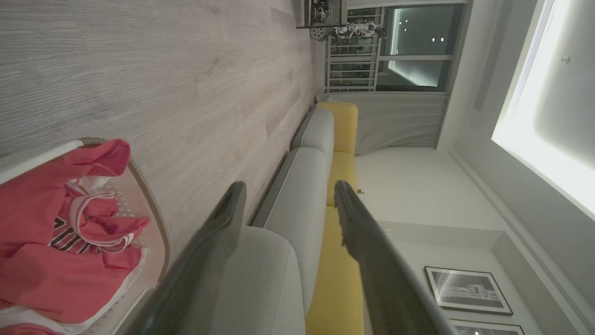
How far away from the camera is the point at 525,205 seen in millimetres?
2447

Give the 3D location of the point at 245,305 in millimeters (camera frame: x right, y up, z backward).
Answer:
(-122, -359, -549)

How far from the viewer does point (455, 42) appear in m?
3.49

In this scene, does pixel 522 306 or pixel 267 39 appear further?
pixel 522 306

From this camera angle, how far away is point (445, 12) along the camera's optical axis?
132.10 inches

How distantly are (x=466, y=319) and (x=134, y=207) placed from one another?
2592 millimetres

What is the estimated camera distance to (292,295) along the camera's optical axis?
648 mm

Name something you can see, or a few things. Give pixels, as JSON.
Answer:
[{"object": "yellow backrest", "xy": [341, 177]}]

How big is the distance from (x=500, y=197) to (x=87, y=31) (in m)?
3.93

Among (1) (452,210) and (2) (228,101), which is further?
(1) (452,210)

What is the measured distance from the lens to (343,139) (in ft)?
10.41

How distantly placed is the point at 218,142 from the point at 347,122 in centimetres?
244.5

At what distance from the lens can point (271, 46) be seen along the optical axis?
1.46 meters

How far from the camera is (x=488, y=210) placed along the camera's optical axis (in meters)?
2.59

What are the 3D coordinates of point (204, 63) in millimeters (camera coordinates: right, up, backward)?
(-315, 330, -779)

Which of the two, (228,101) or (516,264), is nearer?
(228,101)

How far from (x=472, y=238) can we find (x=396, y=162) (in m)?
1.48

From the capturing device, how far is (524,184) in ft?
8.23
